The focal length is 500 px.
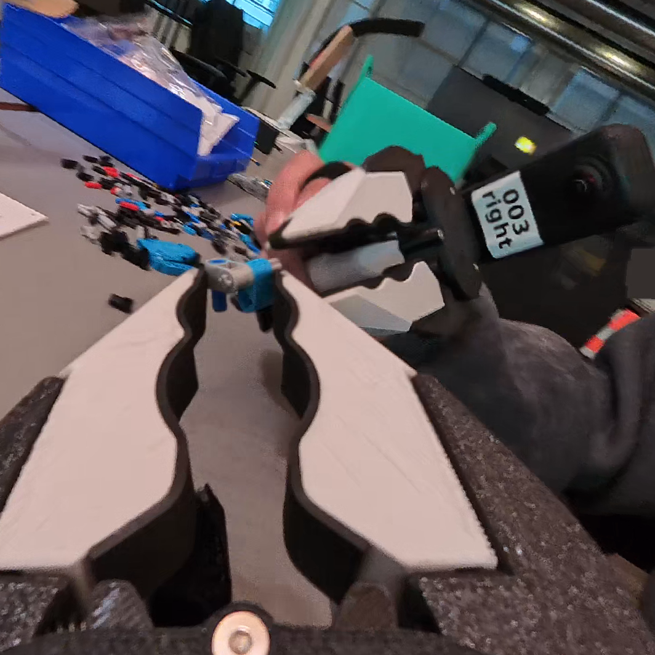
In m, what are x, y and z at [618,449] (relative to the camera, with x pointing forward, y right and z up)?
(0.407, 0.207, -0.090)

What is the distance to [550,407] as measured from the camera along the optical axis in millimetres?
388

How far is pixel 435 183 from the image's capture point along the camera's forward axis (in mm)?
268

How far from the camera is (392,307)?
8.15 inches

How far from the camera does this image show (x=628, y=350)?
0.440 meters

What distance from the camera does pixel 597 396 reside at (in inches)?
16.71

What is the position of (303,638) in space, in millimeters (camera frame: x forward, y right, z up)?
(53, -3, -32)

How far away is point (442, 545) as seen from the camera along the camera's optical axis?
2.72 inches

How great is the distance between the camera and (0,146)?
1.388 ft

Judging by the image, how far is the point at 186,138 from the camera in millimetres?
533

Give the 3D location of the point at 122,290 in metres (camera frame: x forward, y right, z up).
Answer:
(0.338, -0.150, 0.026)

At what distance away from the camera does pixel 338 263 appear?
256 mm
